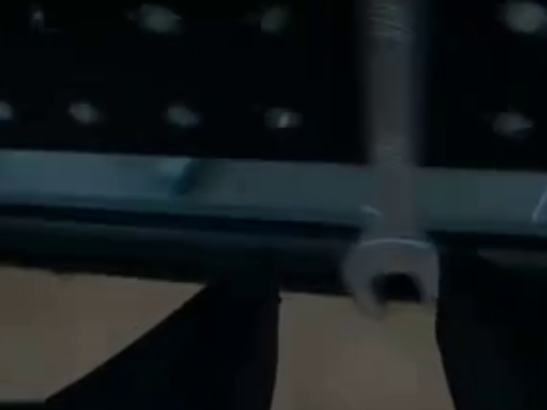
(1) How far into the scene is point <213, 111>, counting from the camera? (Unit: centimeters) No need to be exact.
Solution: Maybe 19 centimeters.
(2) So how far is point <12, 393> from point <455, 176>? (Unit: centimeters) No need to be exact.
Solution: I'd say 15 centimeters.
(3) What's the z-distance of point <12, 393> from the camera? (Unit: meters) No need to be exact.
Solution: The camera is 0.20 meters from point <12, 393>.
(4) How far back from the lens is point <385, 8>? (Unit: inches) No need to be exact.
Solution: Maybe 6 inches.
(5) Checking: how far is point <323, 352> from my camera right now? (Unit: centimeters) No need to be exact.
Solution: Depth: 20 centimeters.
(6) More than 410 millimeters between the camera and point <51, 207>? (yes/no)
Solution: no
